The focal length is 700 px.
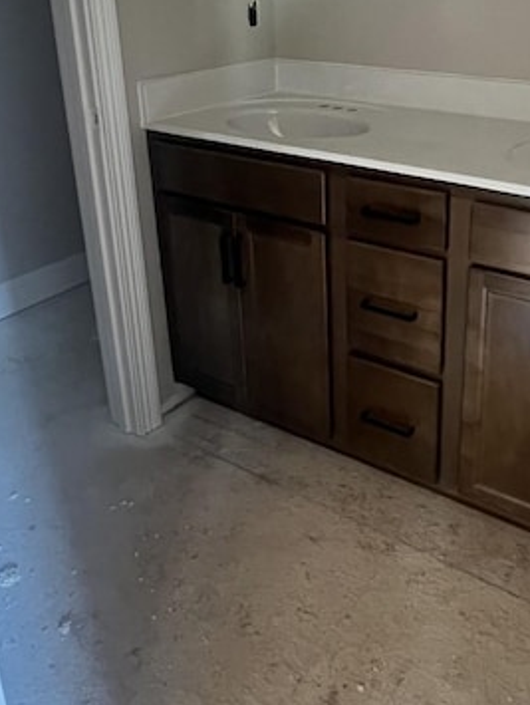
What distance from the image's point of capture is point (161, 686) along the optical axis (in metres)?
1.56

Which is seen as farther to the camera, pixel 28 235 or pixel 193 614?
pixel 28 235

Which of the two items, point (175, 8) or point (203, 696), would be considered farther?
point (175, 8)

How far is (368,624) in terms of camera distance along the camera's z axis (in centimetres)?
159

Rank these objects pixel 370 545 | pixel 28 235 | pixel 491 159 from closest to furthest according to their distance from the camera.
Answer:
1. pixel 491 159
2. pixel 370 545
3. pixel 28 235

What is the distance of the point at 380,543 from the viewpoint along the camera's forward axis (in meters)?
1.76

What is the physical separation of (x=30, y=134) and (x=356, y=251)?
180cm

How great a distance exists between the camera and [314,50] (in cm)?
210

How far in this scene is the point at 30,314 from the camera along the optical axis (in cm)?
302

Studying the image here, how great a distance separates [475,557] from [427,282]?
24.9 inches

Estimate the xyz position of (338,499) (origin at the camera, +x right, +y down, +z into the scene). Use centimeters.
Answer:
(20, 34, 190)

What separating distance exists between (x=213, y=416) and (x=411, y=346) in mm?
777

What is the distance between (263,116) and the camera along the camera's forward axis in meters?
2.00

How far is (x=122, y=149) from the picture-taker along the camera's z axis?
1.86 metres

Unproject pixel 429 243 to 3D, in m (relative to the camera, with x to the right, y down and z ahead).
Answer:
(0.37, -0.25, 1.52)

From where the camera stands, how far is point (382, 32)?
1.93 m

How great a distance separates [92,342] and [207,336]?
30.9 inches

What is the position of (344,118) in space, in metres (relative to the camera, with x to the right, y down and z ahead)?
(0.23, -0.68, 1.92)

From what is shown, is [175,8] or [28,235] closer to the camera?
[175,8]

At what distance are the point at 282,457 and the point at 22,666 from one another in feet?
2.38

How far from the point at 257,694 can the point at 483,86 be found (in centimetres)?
149

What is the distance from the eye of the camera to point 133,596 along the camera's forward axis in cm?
175

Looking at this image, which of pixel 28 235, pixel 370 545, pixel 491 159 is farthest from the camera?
pixel 28 235
